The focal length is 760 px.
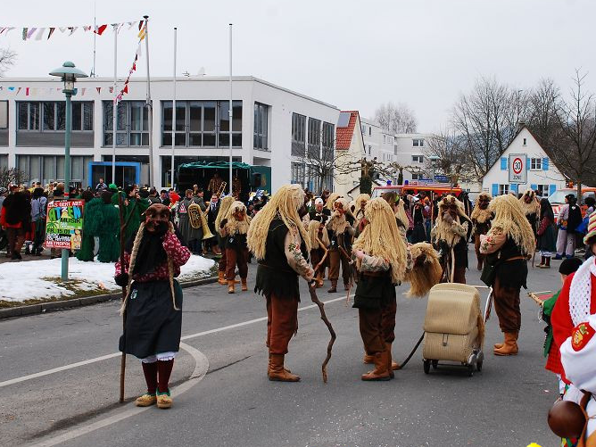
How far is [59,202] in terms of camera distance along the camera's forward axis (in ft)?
51.5

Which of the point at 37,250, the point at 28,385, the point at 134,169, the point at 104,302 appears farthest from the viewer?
the point at 134,169

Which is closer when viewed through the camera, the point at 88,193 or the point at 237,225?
the point at 237,225

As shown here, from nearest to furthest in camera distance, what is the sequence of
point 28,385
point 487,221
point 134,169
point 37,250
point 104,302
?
point 28,385 < point 104,302 < point 487,221 < point 37,250 < point 134,169

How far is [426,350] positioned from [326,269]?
11.4 metres

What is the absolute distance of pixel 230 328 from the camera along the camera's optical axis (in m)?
11.4

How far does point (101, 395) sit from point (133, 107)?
40831mm

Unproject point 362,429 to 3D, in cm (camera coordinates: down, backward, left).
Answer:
(166, -610, -52)

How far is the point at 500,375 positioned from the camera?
809 centimetres

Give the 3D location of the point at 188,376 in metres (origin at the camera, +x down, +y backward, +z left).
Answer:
(1.64, -8.22, 1.18)

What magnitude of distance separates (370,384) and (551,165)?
66.6 m

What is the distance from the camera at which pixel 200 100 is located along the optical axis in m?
45.6

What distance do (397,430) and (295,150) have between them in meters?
47.0

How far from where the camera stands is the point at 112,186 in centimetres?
2060

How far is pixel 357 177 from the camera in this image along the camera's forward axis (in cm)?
6374

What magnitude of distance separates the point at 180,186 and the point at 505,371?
32.1 meters

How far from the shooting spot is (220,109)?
4561 centimetres

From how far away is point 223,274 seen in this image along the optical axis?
17.5 metres

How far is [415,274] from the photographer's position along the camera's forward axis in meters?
8.78

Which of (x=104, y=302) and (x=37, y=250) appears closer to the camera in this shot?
(x=104, y=302)

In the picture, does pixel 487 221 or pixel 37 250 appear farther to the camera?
pixel 37 250

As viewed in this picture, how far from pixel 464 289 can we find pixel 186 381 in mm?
3094

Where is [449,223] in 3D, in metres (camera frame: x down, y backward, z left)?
(0.00, -13.60, -2.74)
